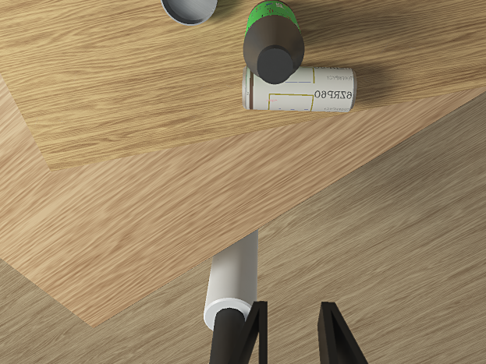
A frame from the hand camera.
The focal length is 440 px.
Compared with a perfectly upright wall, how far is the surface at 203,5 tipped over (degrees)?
90°
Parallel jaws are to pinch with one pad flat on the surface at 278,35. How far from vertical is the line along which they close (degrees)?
66°
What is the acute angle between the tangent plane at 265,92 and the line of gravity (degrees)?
83°
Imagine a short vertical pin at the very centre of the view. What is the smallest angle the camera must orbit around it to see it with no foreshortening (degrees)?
60°
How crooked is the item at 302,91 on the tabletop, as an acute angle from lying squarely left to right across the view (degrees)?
0°
